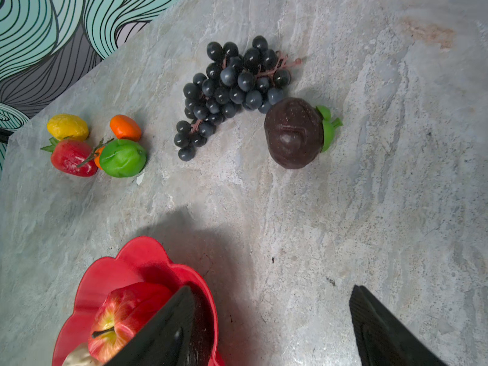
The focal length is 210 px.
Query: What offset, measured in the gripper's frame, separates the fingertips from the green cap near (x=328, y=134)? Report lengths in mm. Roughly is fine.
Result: 53 to the right / 40 up / 115 forward
